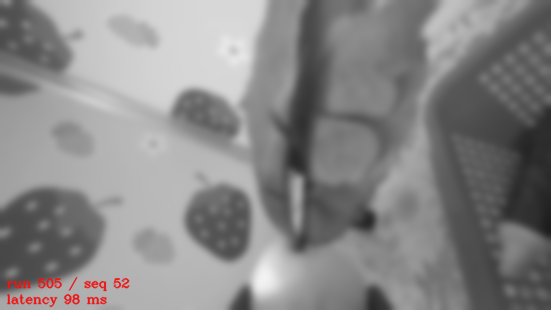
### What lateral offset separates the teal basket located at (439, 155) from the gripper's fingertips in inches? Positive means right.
4.4

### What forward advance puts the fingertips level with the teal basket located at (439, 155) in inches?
5.3

